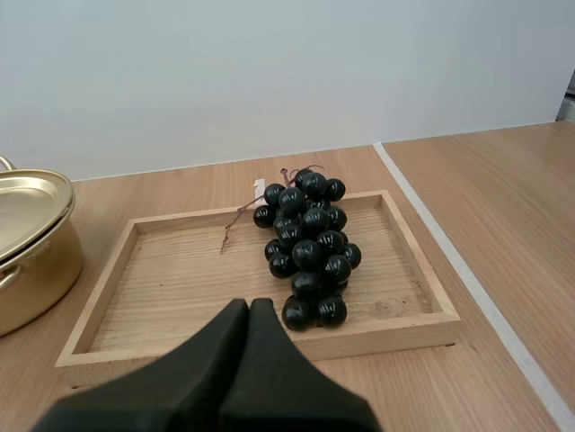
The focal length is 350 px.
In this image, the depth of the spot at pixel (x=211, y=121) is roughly 17.7 inches.
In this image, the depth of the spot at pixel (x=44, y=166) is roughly 18.4 inches.
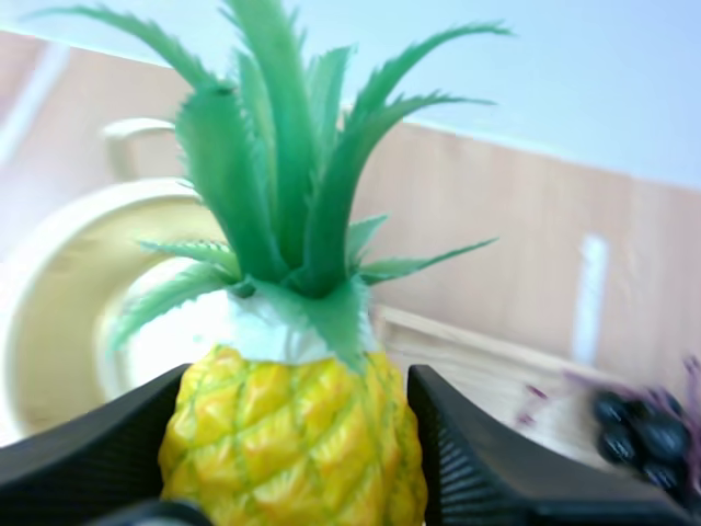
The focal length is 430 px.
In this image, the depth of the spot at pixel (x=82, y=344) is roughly 9.0 inches.
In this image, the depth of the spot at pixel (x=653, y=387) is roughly 10.5 inches.
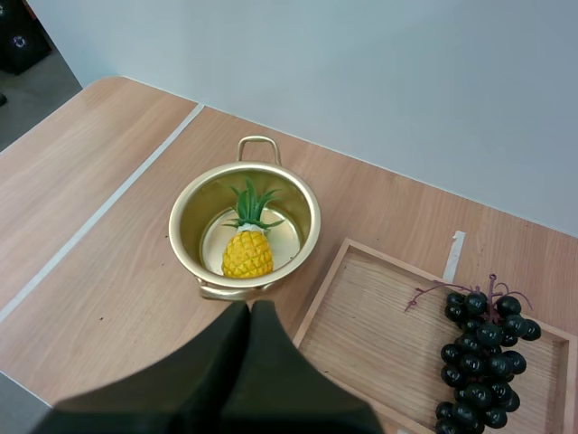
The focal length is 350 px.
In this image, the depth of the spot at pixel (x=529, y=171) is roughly 16.2 inches.
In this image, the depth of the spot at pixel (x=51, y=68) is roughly 79.7 inches.
